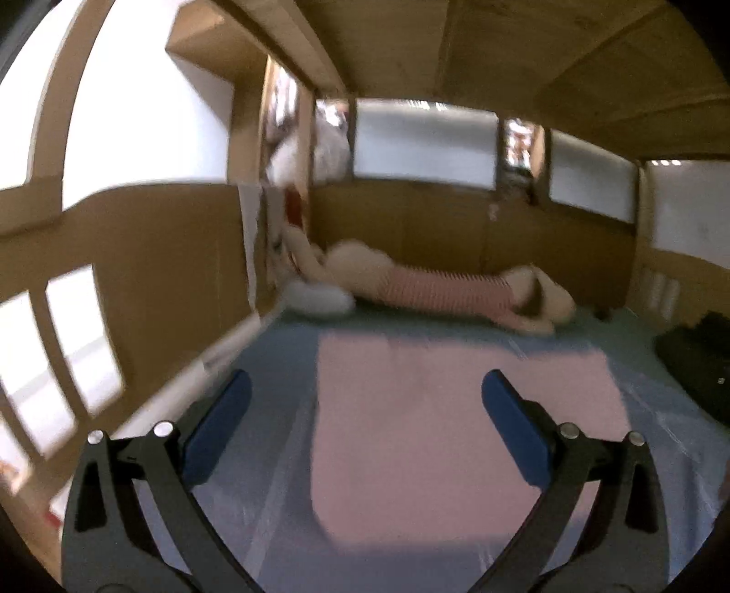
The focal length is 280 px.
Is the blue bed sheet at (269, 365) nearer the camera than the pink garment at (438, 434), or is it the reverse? the pink garment
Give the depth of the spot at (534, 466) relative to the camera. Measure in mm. 62 mm
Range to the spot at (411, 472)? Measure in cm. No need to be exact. 29 cm
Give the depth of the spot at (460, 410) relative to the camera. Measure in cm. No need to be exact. 35 cm
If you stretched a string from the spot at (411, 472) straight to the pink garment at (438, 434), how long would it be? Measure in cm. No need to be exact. 6 cm
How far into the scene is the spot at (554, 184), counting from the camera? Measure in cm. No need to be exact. 110 cm
